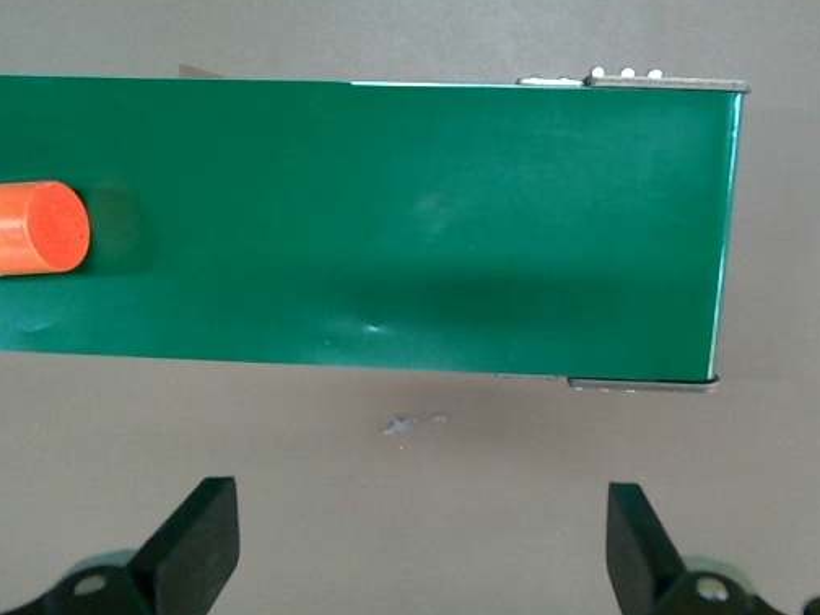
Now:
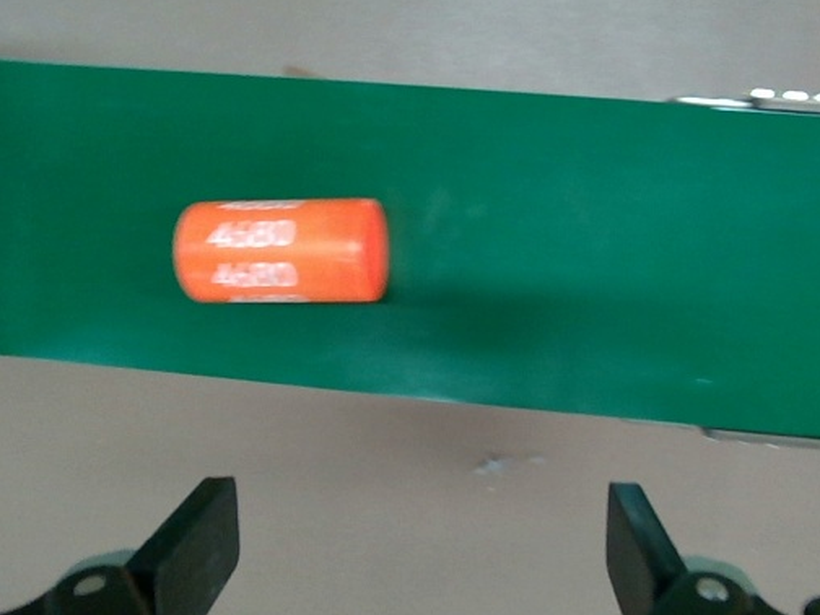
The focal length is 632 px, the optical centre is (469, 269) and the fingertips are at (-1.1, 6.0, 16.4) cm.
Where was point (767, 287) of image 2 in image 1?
[612, 249]
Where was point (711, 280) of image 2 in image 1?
[561, 246]
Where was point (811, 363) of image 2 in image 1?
[658, 316]
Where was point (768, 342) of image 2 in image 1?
[619, 299]
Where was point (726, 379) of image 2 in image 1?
[583, 335]
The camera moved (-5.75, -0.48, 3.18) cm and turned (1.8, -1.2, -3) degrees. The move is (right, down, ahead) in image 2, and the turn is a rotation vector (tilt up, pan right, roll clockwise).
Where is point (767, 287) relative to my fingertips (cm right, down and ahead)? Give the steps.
In image 1: (612, 249)
Lens distortion: small
With the camera's turn undone = (612, 249) rotated by (-1.8, 1.2, 3) degrees = (626, 277)
Shift in x = 626 - 767 = -141 px
Pixels from centre = 626 - 469 = 157 px
Depth = (focal length × move right - pixels from centre × move ahead) / shift = (632 × (-5.75) - 157 × 3.18) / (-141) = (-3634 - 499.26) / (-141) = -4133.26 / (-141) = 29.3 cm
Right of the camera = (x - centre x) × depth / focal length = (767 - 469) × 29.3 / 632 = 13.8 cm
Down from the camera = (y - centre y) × depth / focal length = (287 - 269) × 29.3 / 632 = 0.8 cm
From the fingertips = (right, down, depth) - fingertips = (13.8, 0.8, 29.3) - (-1.1, 6.0, 16.4) = (14.9, -5.2, 12.9) cm
Between the fingers? no
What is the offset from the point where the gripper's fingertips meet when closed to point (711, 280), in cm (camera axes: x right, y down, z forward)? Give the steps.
In image 1: (561, 246)
Lens distortion: small
With the camera's turn undone = (561, 246) rotated by (-1.8, 1.2, 3) degrees = (575, 271)
Shift in x = 575 - 711 = -136 px
Pixels from centre = 575 - 469 = 106 px
Depth = (focal length × move right - pixels from centre × move ahead) / shift = (632 × (-5.75) - 106 × 3.18) / (-136) = (-3634 - 337.08) / (-136) = -3971.08 / (-136) = 29.2 cm
Right of the camera = (x - centre x) × depth / focal length = (711 - 469) × 29.2 / 632 = 11.2 cm
Down from the camera = (y - centre y) × depth / focal length = (280 - 269) × 29.2 / 632 = 0.5 cm
From the fingertips = (right, down, depth) - fingertips = (11.2, 0.5, 29.2) - (-1.1, 6.0, 16.4) = (12.3, -5.5, 12.8) cm
Between the fingers? no
